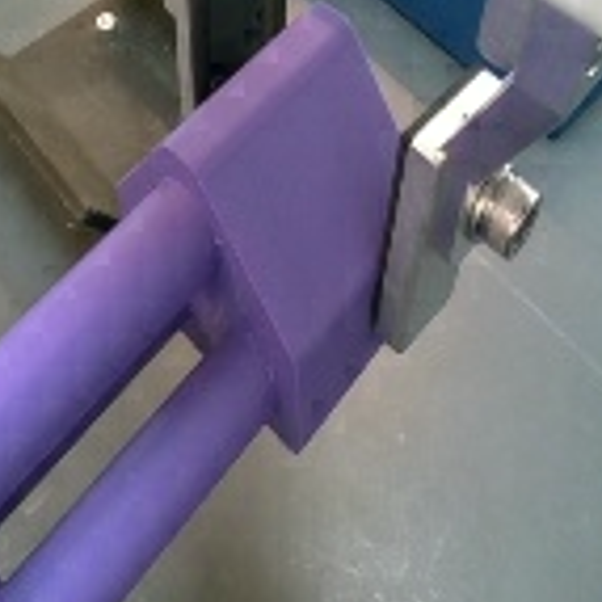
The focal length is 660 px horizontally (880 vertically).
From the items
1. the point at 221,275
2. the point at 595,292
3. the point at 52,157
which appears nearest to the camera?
the point at 221,275

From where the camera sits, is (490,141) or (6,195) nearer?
(490,141)

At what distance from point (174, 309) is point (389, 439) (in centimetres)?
14.4

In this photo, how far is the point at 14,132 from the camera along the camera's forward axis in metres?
0.26

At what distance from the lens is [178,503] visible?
4.73 inches

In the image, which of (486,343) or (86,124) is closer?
(486,343)

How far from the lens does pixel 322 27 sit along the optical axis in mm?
134

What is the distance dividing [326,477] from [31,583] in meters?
0.14

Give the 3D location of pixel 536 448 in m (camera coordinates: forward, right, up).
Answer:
(0.249, 0.088, -0.042)

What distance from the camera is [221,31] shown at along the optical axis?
0.15 m

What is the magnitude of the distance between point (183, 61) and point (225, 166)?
0.153 feet

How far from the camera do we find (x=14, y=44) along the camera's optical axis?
0.34m

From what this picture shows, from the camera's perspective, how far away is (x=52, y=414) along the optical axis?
0.342ft

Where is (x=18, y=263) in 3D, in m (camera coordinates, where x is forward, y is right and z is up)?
(0.276, -0.121, 0.012)

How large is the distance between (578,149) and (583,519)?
0.487ft

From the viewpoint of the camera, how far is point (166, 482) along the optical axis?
4.68 inches

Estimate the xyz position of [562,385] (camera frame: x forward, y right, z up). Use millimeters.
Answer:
(263, 102, -25)

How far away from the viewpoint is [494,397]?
0.26 metres

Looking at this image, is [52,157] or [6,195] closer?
[52,157]

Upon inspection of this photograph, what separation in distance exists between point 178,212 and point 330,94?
3.6 cm

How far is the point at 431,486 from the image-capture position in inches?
9.43

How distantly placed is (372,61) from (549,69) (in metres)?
0.26

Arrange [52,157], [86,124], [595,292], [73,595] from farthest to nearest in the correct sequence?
[86,124] > [595,292] > [52,157] > [73,595]
